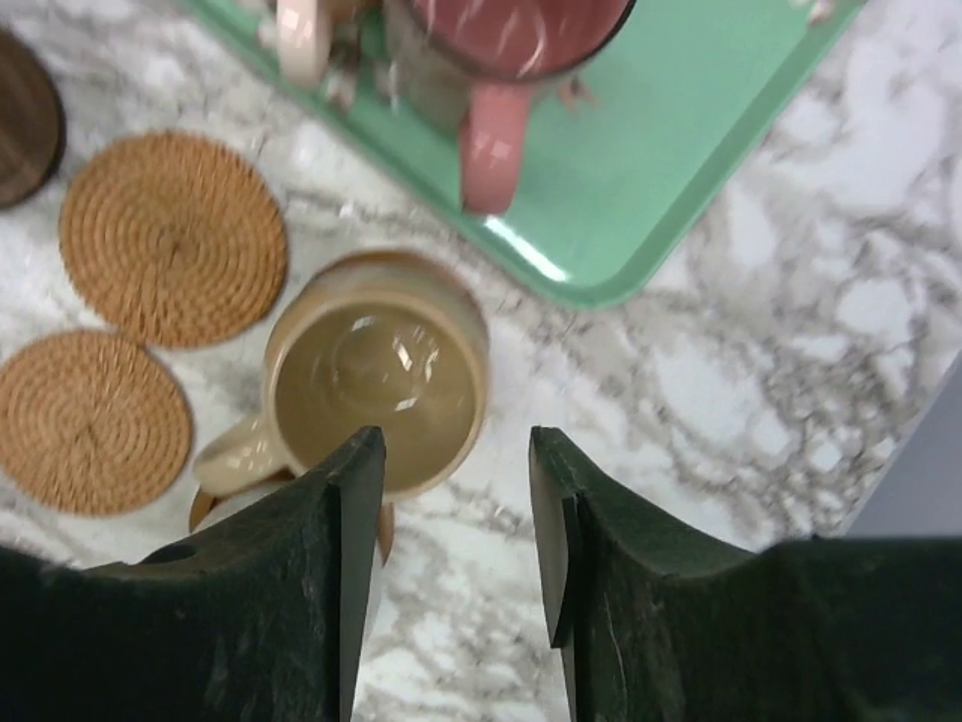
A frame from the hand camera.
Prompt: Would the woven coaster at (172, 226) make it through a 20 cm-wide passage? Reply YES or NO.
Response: YES

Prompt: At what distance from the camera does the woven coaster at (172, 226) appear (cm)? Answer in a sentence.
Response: The woven coaster at (172, 226) has a depth from the camera of 29.3 cm.

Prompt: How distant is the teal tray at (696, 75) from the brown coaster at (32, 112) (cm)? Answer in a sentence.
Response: Measured point to point, the brown coaster at (32, 112) and the teal tray at (696, 75) are 33.3 cm apart.

